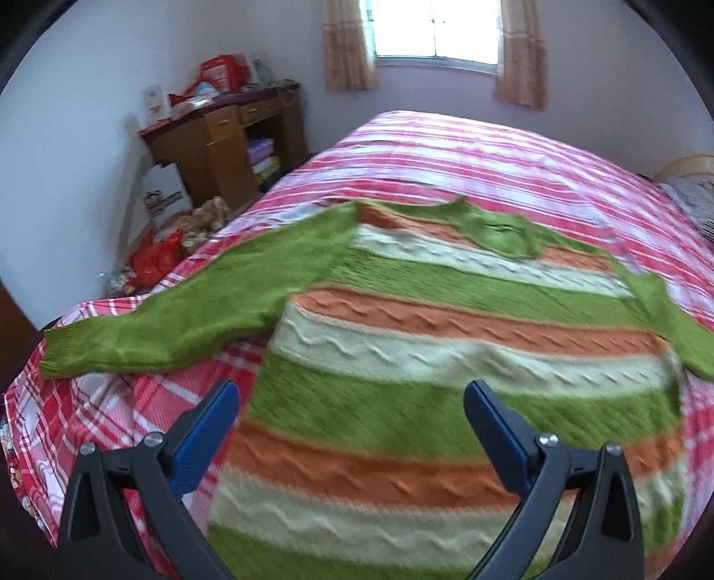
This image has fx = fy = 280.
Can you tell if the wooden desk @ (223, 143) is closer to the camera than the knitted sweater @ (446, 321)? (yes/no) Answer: no
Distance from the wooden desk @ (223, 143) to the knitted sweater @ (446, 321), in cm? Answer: 154.3 centimetres
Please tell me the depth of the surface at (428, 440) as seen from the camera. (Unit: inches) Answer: 5.3 inches
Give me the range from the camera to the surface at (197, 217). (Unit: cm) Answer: 125.1 centimetres
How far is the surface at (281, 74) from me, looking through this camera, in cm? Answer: 159.3 centimetres
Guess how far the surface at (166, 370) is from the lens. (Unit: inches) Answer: 7.0 inches
